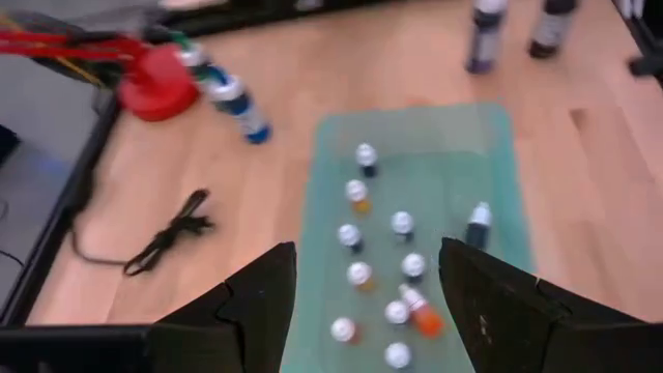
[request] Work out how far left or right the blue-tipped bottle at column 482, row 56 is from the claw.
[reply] Right 171 millimeters.
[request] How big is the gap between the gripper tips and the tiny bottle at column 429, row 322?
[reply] 230 millimeters.
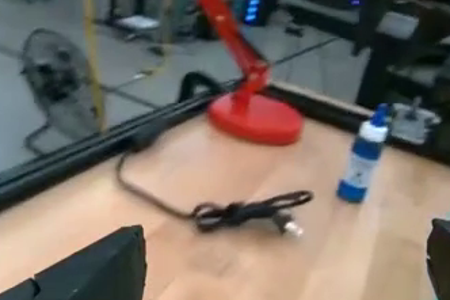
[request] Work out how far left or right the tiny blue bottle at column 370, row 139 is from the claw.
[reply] Right 136 millimeters.
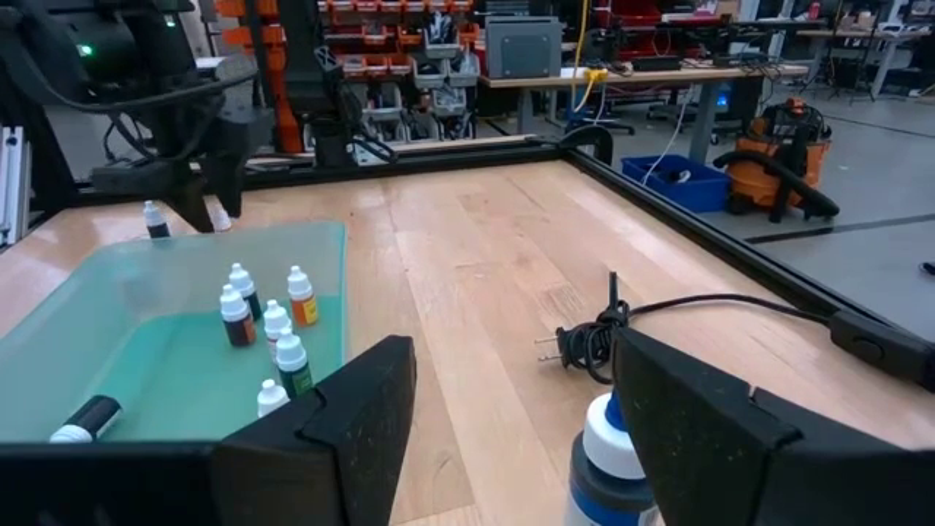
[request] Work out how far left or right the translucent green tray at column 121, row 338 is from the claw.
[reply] Left 288 millimeters.
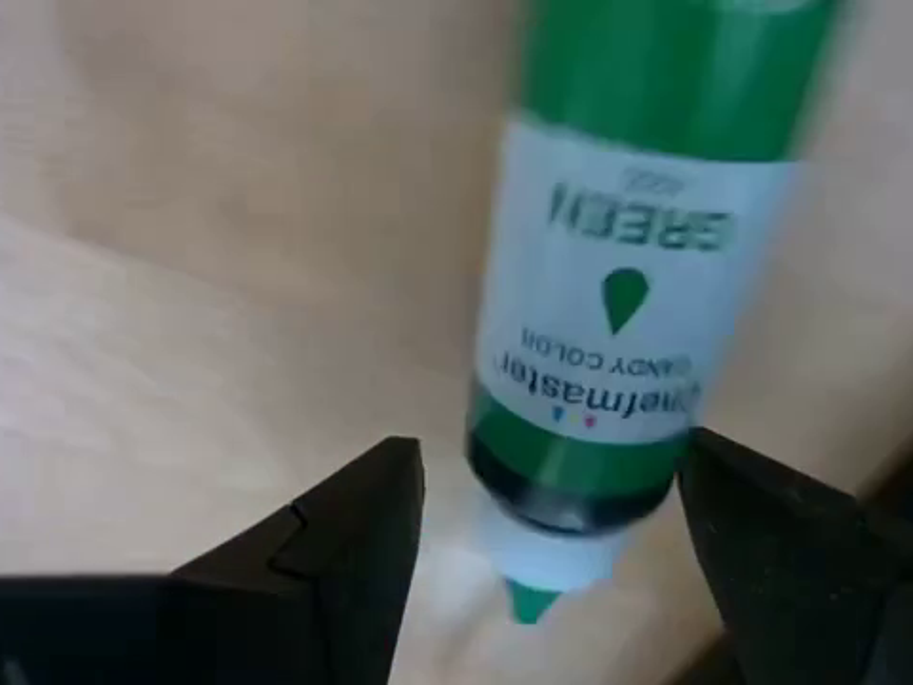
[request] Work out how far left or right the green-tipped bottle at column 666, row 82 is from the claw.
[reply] Right 7 millimeters.
